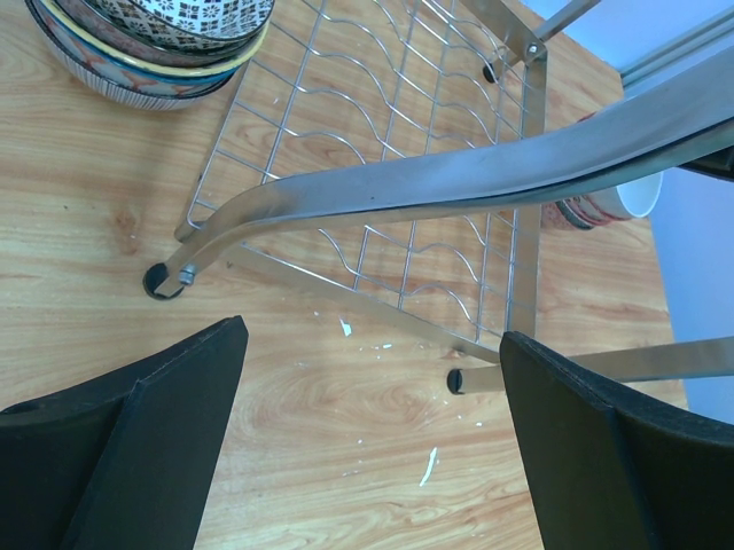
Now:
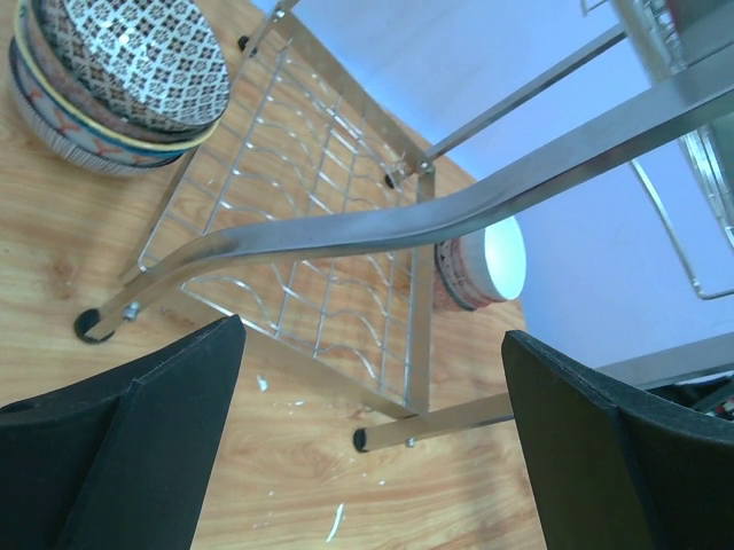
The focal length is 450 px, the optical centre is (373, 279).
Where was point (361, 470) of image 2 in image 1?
[456, 412]
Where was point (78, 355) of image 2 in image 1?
[152, 313]
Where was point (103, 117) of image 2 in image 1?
[124, 42]
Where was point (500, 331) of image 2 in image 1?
[621, 247]
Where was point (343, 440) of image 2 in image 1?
[436, 382]
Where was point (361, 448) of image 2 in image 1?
[456, 390]
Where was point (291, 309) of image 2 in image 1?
[375, 244]
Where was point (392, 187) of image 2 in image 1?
[492, 81]
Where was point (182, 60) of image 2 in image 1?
out of view
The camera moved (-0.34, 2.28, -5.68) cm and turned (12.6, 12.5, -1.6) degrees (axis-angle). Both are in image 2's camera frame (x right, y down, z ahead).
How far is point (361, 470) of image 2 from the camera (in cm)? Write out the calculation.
Match in image 1: (456, 412)
Lens distortion: small
Without the rotation = (456, 412) rotated by (-12.6, -12.5, 1.6) degrees = (354, 527)
Shift in y = 527 - 470 = 57 px
Pixels from centre = 527 - 279 = 248 px
Depth = (focal length * move down - pixels from centre * move ahead) / shift = (450 * 2.28 - 248 * (-5.68)) / 57 = (1026 - (-1408.64)) / 57 = 2434.64 / 57 = 42.7 cm
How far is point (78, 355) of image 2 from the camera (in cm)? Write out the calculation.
Match in image 1: (152, 313)
Lens distortion: small
Without the rotation = (152, 313) rotated by (-12.6, -12.5, 1.6) degrees = (-4, 421)
Shift in x = -4 - 78 = -82 px
Pixels from centre = -4 - 373 = -377 px
Depth = (focal length * move right - pixels from centre * move ahead) / shift = (450 * (-0.34) - (-377) * (-5.68)) / (-82) = (-153 - 2141.36) / (-82) = -2294.36 / (-82) = 28.0 cm
